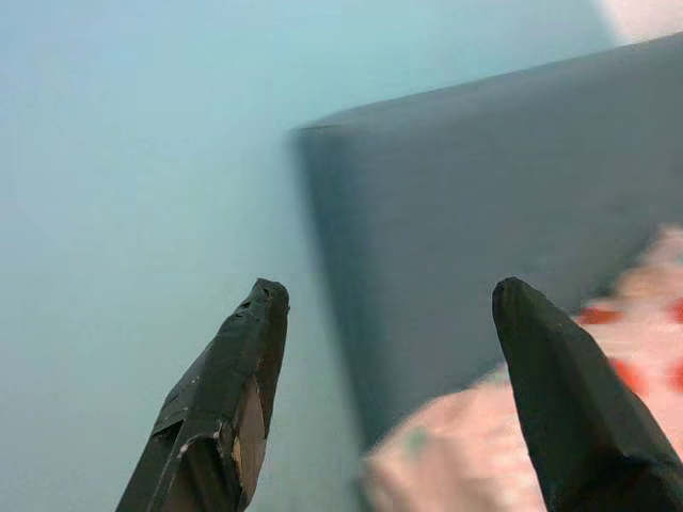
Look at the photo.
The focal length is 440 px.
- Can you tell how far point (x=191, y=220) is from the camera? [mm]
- roughly 380 millimeters
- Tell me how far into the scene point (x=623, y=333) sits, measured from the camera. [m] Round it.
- roughly 0.51 meters
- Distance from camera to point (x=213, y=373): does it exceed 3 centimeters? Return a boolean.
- true
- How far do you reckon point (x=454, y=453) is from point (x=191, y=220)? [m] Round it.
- roughly 0.33 meters
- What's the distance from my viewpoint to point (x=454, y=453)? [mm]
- roughly 420 millimeters
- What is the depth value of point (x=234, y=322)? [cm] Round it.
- roughly 8 centimeters
